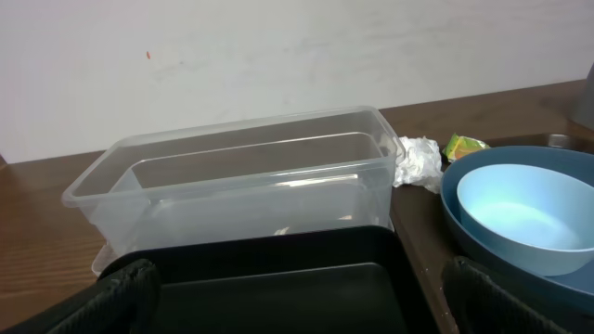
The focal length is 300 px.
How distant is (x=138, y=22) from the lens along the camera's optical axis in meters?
0.50

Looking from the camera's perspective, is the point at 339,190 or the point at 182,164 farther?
the point at 182,164

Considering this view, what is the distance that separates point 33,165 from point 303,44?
573 mm

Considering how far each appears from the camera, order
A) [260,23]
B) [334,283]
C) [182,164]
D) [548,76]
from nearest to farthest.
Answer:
1. [334,283]
2. [182,164]
3. [260,23]
4. [548,76]

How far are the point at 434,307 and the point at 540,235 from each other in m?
0.14

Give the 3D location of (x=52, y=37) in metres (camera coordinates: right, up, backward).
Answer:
(-0.413, 0.216, -0.497)

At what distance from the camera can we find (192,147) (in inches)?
15.17

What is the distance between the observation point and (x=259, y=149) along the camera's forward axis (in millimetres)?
390

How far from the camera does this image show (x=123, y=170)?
0.36 meters

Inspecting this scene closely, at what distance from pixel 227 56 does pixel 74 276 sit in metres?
0.40

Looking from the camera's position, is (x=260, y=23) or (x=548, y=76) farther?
(x=548, y=76)

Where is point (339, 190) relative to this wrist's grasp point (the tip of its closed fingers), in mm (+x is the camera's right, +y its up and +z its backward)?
(36, 12, -175)

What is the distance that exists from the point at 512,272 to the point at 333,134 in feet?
0.75

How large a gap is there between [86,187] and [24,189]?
334 mm

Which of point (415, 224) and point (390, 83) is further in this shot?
point (390, 83)

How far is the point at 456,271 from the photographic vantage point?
90 mm

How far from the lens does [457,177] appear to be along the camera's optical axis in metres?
0.32

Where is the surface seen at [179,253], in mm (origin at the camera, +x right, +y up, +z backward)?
(-115, -83, -288)

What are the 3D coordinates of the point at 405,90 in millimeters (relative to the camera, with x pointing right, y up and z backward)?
(210, 153, -600)

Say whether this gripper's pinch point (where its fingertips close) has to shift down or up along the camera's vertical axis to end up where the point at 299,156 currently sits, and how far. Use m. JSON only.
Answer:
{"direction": "up", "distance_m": 0.048}

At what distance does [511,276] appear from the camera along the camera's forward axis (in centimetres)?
22.3

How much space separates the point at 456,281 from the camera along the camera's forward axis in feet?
0.29

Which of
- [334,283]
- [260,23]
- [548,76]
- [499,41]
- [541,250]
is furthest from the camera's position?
[548,76]

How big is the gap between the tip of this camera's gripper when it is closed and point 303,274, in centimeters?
20.8

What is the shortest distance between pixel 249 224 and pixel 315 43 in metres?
0.38

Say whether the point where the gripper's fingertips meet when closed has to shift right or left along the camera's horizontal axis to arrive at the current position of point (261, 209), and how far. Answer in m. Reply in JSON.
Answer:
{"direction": "left", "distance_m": 0.035}

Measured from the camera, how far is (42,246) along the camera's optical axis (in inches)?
14.78
